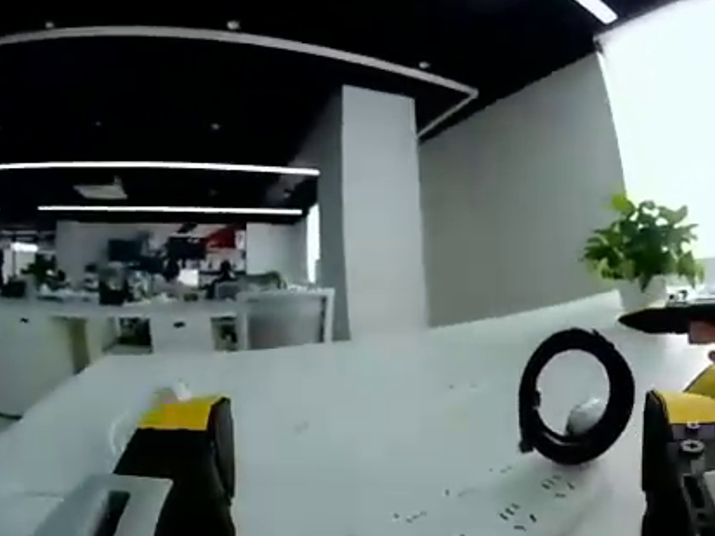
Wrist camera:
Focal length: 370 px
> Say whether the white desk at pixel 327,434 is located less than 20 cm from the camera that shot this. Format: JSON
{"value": false}
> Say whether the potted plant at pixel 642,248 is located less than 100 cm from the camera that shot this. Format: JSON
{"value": true}
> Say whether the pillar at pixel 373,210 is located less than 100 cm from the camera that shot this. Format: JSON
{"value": false}
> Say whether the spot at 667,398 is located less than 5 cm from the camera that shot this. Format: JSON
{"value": false}
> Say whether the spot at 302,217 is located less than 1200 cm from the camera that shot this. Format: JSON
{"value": true}
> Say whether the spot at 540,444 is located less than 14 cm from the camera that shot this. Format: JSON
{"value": false}
